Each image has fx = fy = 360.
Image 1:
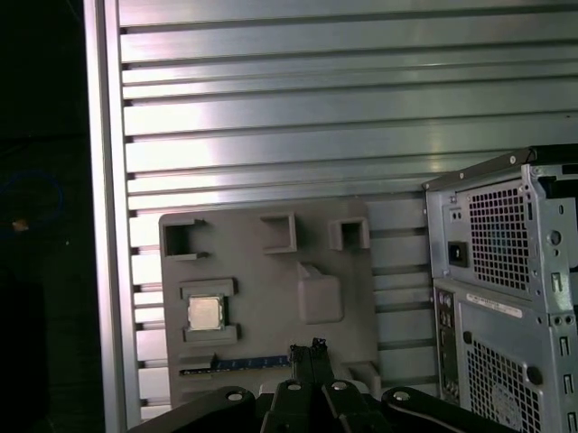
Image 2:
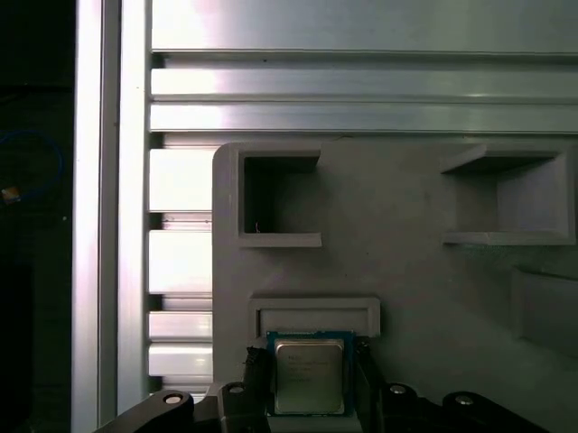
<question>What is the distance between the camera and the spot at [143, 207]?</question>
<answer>17.5 centimetres</answer>
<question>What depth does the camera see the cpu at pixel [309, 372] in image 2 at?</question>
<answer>15.1 centimetres</answer>
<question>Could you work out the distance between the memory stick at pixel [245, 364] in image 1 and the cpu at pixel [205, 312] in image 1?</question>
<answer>6.5 centimetres</answer>
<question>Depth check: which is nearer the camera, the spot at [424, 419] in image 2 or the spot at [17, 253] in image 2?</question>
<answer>The spot at [424, 419] in image 2</answer>
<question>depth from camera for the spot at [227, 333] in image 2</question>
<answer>16.7 centimetres</answer>
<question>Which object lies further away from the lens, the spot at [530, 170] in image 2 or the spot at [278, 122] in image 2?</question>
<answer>The spot at [278, 122] in image 2</answer>
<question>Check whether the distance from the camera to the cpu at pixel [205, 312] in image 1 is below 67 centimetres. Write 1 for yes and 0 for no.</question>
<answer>1</answer>
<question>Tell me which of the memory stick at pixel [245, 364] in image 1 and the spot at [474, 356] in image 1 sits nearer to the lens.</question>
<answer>The spot at [474, 356] in image 1</answer>
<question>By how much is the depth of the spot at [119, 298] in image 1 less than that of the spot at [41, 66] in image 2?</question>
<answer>64.3 centimetres</answer>
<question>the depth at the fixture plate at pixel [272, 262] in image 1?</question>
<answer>37.3 centimetres</answer>
